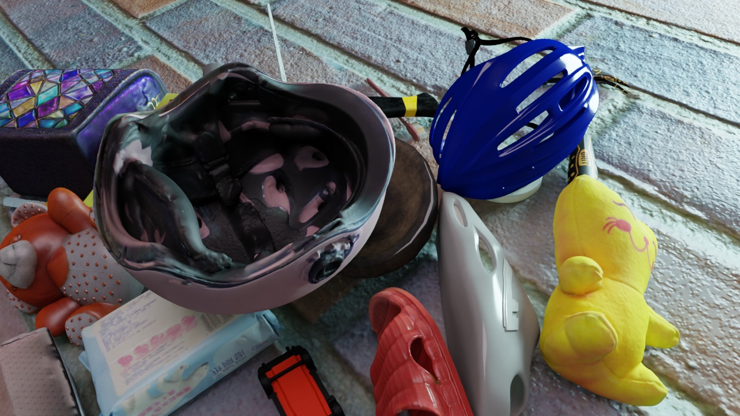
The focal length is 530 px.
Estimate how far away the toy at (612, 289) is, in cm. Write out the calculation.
Edge pixels: (618, 193), (596, 394)
True span ≈ 18.6 cm
Apparent span = √((618 − 596)² + (394 − 193)²) = 202 px
Distance from the camera = focal length × true span ÷ apparent span = 530 × 18.6 ÷ 202 = 48.8 cm
